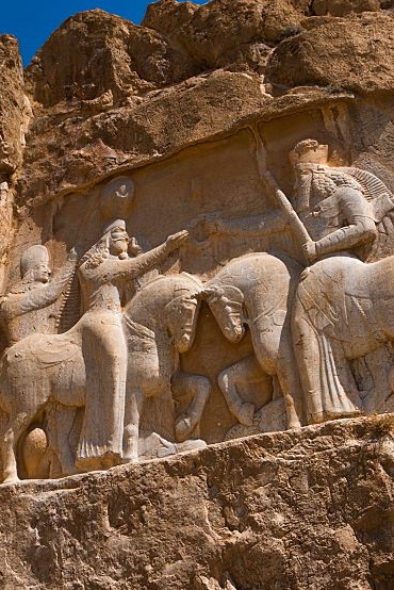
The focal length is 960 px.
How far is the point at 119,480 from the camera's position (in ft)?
19.3

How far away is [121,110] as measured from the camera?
25.7 feet

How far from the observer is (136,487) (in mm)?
5800

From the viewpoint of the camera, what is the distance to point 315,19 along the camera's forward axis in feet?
24.1

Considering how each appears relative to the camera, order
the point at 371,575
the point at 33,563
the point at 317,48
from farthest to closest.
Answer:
the point at 317,48 > the point at 33,563 > the point at 371,575

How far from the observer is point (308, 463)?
17.5 feet

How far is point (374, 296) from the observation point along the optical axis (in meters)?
6.12

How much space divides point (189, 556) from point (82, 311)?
235 cm

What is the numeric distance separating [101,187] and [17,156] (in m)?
0.88

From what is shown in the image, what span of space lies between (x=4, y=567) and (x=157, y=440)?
4.17 feet

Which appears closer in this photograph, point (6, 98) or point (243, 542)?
point (243, 542)

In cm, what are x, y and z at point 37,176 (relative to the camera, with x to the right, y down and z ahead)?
(-131, -97, 801)

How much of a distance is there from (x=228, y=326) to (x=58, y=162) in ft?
7.67

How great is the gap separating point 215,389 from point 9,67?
3531 millimetres

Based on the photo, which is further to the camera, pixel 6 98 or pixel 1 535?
pixel 6 98

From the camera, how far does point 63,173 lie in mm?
7855

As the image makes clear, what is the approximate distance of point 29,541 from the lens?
605 cm

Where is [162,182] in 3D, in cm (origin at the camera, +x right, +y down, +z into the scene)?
(-27, -87, 751)

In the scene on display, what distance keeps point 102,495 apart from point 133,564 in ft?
1.58

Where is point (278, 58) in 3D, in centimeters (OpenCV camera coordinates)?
(62, -179, 735)

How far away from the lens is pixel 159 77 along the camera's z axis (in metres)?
8.09

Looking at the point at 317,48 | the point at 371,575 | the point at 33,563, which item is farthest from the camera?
the point at 317,48
